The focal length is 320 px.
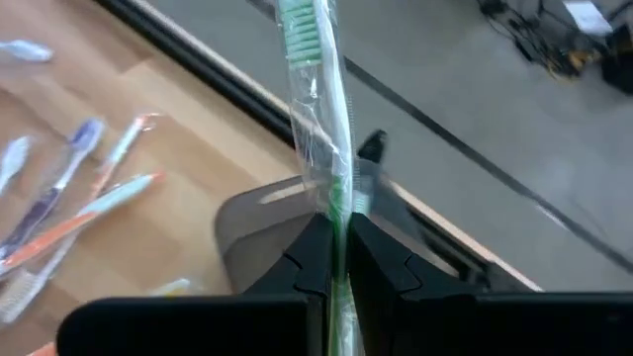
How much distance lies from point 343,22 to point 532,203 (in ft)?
4.537

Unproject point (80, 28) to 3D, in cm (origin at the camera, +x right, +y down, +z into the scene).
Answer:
(-24.0, -15.1, 32.6)

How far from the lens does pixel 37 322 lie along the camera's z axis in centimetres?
21.6

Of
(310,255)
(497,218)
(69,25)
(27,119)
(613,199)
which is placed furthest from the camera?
(613,199)

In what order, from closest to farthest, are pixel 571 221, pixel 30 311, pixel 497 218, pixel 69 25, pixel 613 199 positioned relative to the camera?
1. pixel 30 311
2. pixel 69 25
3. pixel 497 218
4. pixel 571 221
5. pixel 613 199

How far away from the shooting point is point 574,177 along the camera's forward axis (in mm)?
1782

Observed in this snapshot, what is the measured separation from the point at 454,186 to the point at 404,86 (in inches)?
23.32

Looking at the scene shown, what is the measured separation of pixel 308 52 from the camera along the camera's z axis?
9.9 cm

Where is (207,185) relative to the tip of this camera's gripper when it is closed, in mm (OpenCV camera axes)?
(-108, -10, 184)

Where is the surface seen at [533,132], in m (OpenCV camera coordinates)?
(1.273, -0.253, 1.856)

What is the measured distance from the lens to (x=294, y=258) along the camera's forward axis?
0.073 metres

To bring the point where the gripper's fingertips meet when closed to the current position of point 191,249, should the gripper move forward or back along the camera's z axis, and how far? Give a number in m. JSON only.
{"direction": "forward", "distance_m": 0.156}

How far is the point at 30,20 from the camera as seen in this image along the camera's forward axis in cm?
31.3

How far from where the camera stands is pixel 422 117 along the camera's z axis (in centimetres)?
165.2

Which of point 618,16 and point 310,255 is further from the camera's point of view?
point 618,16

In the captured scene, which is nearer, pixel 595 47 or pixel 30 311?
pixel 30 311

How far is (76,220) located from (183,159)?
0.095 m

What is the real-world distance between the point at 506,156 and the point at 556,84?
0.896 metres

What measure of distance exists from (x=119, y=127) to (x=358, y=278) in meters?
0.290

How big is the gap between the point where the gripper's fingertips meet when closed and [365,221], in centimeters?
1.2

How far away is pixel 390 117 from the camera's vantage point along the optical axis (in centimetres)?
158.2

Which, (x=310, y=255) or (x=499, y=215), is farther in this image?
(x=499, y=215)

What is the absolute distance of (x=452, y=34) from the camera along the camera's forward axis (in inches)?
81.21

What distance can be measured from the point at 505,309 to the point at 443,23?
2425 mm

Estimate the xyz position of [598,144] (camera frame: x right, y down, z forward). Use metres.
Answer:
(1.764, -0.190, 1.977)

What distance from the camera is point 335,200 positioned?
0.095 metres

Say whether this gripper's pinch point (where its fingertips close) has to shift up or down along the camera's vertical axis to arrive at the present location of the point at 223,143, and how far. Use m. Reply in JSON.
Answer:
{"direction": "up", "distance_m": 0.050}
